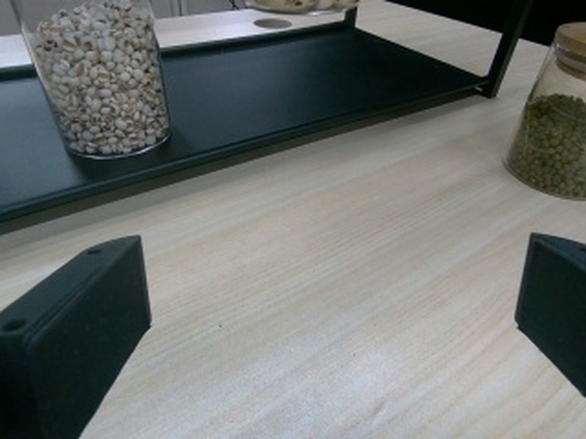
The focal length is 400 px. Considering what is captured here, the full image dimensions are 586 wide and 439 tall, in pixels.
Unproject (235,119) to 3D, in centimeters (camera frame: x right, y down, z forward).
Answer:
(-3.9, -6.7, 26.9)

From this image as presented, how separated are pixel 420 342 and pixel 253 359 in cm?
6.4

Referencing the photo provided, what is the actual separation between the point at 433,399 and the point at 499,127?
0.24m

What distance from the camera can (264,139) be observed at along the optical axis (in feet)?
0.79

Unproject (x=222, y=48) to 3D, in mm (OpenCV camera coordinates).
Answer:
(-68, -165, 382)

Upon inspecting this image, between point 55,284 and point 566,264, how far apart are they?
96 mm

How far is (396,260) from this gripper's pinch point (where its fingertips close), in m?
0.09

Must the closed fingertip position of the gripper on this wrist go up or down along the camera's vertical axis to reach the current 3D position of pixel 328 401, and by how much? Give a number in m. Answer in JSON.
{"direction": "down", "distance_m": 0.060}

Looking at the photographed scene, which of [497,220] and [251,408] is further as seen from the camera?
[497,220]

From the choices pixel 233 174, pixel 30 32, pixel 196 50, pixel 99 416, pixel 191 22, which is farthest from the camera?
pixel 191 22

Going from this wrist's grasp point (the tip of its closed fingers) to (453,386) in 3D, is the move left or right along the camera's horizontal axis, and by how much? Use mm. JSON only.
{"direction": "right", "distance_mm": 45}

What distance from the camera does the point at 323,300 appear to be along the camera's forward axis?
0.17 metres

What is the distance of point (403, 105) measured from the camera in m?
0.29

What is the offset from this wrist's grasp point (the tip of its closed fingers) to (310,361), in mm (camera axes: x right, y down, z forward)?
(-6, 50, 34)

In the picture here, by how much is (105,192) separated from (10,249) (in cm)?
5.3

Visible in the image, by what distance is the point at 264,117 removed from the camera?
273 mm

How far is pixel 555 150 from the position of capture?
0.716 ft

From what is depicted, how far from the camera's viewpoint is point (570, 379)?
77 mm

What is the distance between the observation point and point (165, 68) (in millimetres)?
337

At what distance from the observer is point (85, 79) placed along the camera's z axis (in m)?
0.20

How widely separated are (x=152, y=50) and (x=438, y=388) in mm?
209

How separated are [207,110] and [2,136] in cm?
12.4

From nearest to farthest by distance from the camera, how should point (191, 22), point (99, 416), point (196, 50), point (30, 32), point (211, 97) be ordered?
point (99, 416), point (30, 32), point (211, 97), point (196, 50), point (191, 22)

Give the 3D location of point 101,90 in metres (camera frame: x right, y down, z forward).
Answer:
(-0.096, -0.065, 0.201)

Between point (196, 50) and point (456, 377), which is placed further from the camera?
point (196, 50)

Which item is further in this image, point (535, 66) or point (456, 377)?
point (535, 66)

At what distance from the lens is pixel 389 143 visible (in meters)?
0.28
